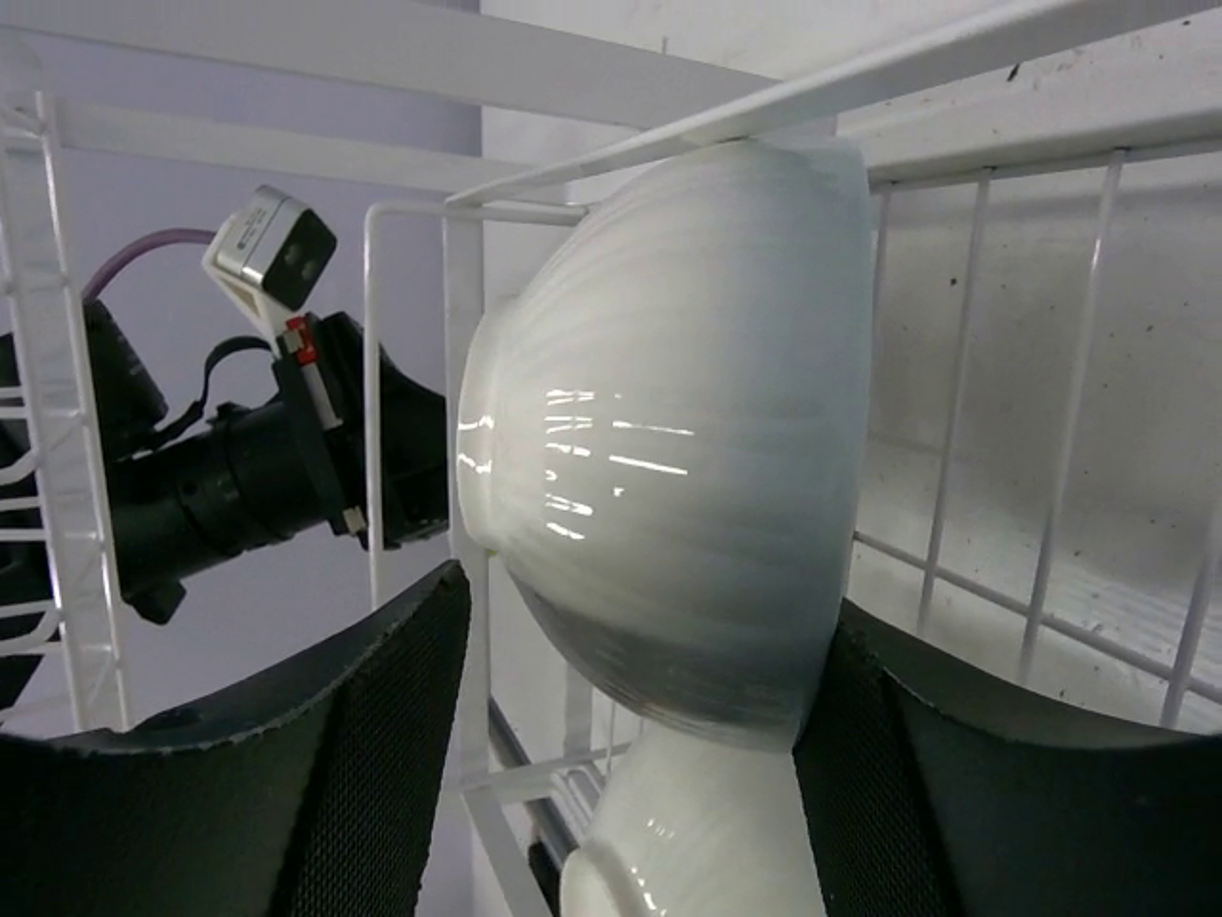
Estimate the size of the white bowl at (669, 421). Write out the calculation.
True span ≈ 9.3 cm
Edge pixels: (628, 708), (694, 154)
Span in pixels = √((694 − 628)² + (708 − 154)²) = 558 px
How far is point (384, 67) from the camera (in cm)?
11.8
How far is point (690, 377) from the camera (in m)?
0.109
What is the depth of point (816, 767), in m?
0.116
